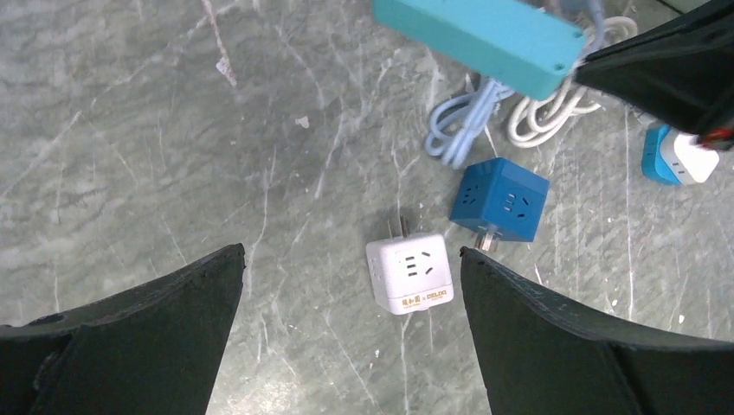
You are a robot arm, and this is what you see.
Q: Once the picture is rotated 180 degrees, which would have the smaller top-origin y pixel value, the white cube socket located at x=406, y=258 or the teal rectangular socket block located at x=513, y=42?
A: the white cube socket
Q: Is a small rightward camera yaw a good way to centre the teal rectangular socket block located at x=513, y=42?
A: yes
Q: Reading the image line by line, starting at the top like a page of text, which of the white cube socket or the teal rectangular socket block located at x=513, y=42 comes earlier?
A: the teal rectangular socket block
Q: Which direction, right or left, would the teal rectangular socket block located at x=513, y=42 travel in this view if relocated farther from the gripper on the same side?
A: right
